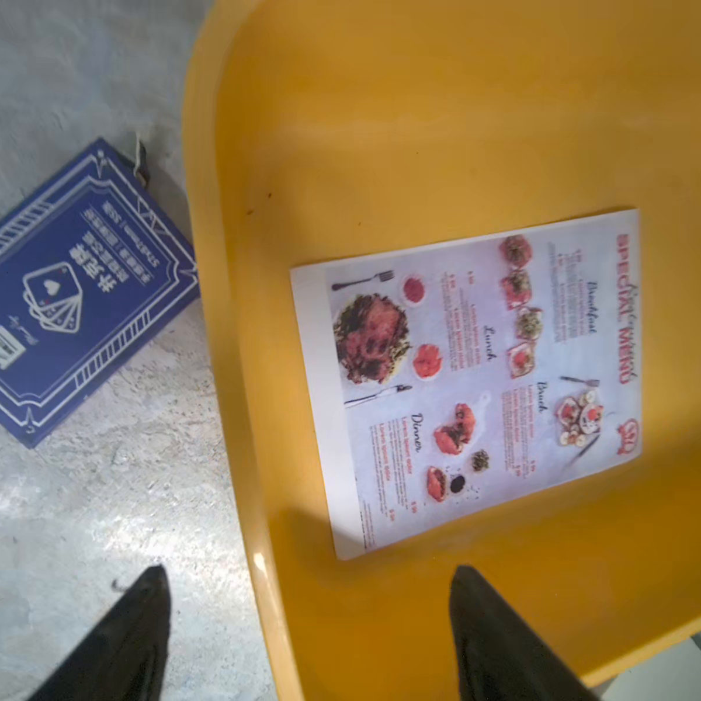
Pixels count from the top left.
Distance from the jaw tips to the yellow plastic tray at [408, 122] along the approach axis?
Roughly 142 mm.
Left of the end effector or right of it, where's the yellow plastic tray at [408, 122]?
Right.
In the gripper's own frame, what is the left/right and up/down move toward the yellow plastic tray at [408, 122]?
45 mm to the right; 97 mm up.
